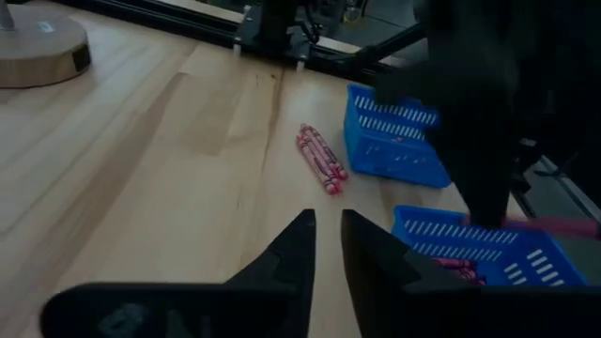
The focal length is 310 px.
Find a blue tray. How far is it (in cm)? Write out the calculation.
Position in the image: (520, 257)
Opposite edges: (393, 230), (578, 272)
Apparent size = √((578 − 393)² + (272 − 230)²) = 190 px
Actual size ≈ 15.6 cm
Depth = focal length × actual size ÷ apparent size = 310 × 15.6 ÷ 190 = 25.5 cm
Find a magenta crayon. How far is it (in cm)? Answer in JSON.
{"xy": [329, 172], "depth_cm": 33.1}
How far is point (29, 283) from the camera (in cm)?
18.9
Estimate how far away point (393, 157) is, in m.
0.330
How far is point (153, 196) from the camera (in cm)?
25.9
